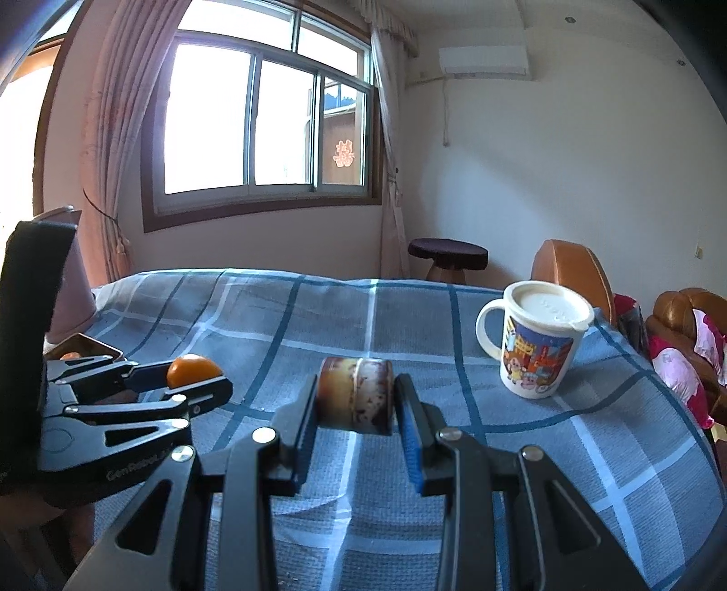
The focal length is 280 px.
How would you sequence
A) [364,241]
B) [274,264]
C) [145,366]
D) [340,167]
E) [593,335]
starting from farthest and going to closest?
1. [364,241]
2. [340,167]
3. [274,264]
4. [593,335]
5. [145,366]

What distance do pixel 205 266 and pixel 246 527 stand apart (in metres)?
1.420

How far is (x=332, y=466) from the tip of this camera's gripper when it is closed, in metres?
0.087

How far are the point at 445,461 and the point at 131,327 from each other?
0.460 m

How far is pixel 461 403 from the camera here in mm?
238

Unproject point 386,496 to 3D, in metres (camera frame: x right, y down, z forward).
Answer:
(0.021, 0.122, 0.154)

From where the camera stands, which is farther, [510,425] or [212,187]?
[212,187]

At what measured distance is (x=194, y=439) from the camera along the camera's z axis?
0.183 metres

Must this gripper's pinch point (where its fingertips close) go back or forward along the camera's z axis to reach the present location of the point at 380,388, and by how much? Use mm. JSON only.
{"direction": "back", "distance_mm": 27}

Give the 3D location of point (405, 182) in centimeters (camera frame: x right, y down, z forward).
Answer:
(47.5, -121.8, 241.9)

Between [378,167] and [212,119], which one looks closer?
[212,119]

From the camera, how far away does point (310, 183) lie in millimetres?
1765

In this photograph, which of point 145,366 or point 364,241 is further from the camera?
point 364,241

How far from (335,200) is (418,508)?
6.422ft

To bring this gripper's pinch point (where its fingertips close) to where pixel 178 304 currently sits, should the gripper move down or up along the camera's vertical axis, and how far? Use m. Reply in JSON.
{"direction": "up", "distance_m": 0.047}

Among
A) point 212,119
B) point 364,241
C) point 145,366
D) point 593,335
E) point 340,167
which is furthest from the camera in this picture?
point 364,241

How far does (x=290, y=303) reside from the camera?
14.00 inches

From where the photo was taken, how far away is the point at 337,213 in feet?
6.306

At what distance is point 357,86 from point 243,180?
130.5 centimetres

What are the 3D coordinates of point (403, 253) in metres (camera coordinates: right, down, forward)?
(0.441, -0.524, 2.463)

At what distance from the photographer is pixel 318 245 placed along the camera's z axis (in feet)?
6.097

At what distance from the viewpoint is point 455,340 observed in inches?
12.33

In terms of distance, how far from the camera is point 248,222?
4.495 feet

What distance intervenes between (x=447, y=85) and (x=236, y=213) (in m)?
2.162

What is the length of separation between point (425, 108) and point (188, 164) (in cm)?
208.7

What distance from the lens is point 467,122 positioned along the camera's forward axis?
1.856 metres

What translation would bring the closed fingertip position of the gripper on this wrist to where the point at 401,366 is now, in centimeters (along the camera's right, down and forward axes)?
(4.9, 2.2, 16.1)
